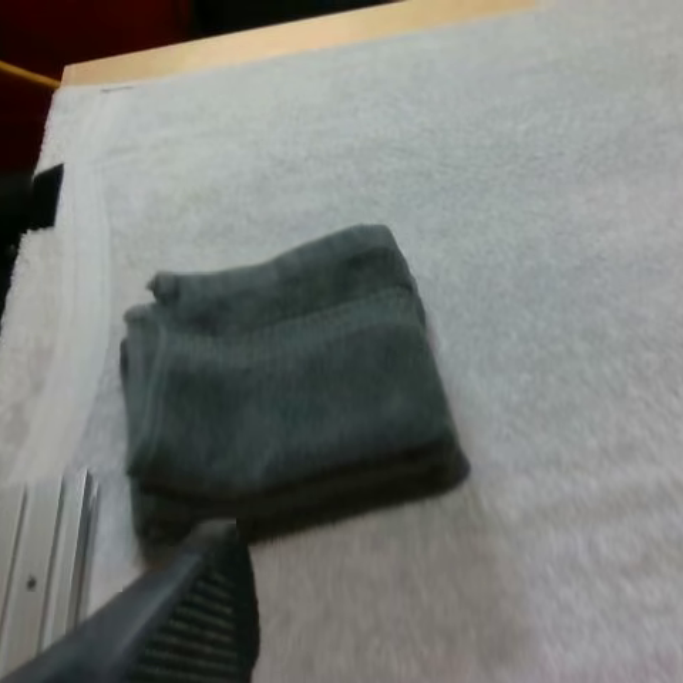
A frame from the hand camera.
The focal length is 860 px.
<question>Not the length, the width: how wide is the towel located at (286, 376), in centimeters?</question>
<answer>The towel located at (286, 376): about 14.4cm.</answer>
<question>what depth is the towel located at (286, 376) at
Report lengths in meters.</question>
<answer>That's 0.420m.</answer>
